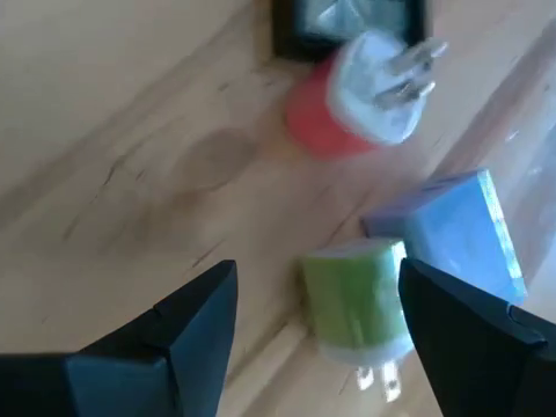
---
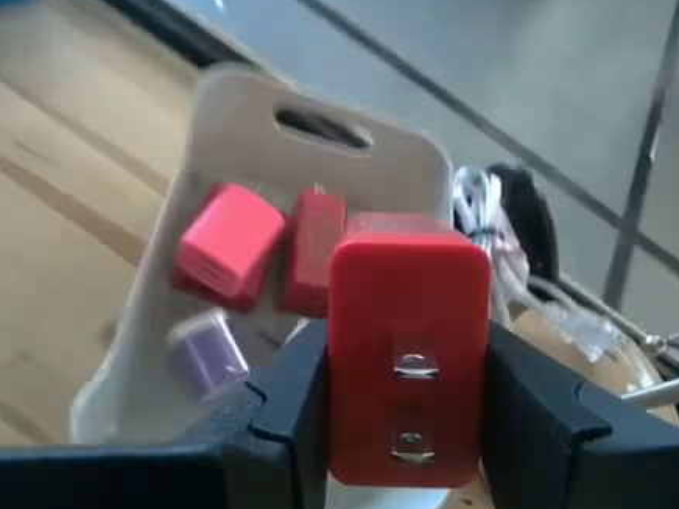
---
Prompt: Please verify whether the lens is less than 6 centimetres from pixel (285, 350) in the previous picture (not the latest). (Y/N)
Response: N

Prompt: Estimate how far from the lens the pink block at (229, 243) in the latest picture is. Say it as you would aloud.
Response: twenty-three centimetres

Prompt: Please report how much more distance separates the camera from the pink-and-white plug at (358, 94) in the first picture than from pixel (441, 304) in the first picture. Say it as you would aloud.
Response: three centimetres

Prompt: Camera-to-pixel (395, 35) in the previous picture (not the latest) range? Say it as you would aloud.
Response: fifteen centimetres

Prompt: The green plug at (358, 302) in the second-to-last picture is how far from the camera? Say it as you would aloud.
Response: eleven centimetres

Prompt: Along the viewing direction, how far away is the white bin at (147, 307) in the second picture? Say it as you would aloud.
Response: twenty-seven centimetres

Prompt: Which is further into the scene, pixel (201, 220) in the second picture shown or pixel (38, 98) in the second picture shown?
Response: pixel (38, 98) in the second picture shown

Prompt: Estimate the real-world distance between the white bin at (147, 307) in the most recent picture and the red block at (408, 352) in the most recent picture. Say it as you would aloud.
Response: twenty-two centimetres

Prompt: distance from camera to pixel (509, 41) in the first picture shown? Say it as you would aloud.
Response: twenty centimetres

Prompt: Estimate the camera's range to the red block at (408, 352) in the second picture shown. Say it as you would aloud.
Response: eight centimetres

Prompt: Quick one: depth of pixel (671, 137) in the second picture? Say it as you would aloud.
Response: two hundred twenty centimetres

